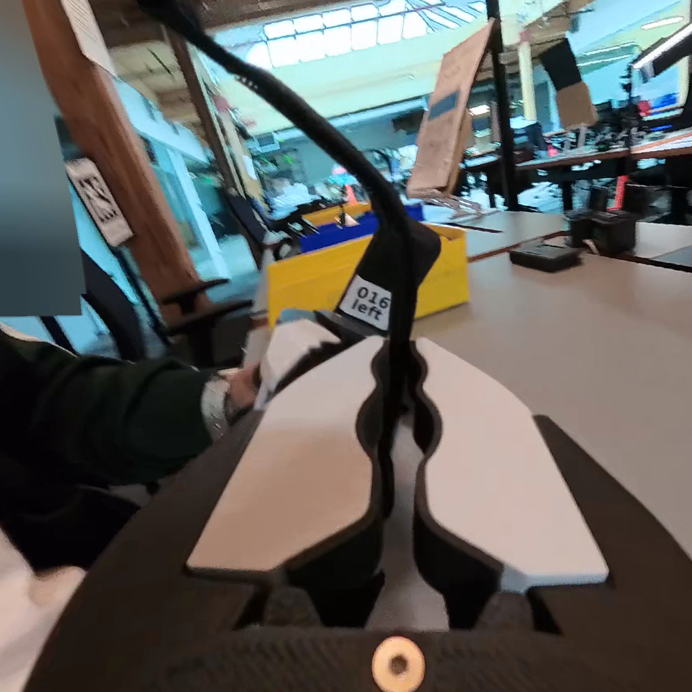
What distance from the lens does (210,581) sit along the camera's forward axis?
0.07 m

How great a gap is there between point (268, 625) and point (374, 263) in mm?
263

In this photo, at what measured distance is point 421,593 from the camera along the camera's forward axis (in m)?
0.22

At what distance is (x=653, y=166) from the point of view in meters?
2.37

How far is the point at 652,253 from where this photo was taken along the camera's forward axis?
1.958 feet

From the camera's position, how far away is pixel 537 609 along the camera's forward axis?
5.6 centimetres

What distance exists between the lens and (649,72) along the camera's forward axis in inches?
70.79

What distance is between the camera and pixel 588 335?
1.389 ft

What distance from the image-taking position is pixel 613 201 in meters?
3.65

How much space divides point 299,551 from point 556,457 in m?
0.05

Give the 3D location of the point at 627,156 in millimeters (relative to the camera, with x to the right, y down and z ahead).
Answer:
(1388, -917, 1986)

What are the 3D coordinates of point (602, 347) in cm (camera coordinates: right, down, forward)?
(25.5, 0.3, 39.5)

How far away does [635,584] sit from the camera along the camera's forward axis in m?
0.06

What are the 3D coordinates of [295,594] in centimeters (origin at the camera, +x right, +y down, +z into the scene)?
(-0.6, 3.5, 6.1)
